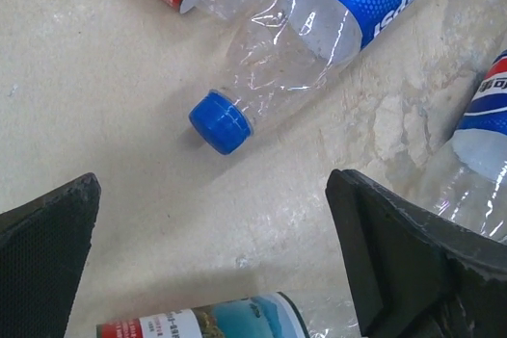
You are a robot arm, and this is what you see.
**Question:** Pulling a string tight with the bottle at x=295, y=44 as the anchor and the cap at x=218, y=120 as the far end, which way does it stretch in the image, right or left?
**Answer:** left

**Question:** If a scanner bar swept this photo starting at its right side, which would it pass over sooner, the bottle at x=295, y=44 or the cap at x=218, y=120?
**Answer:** the bottle

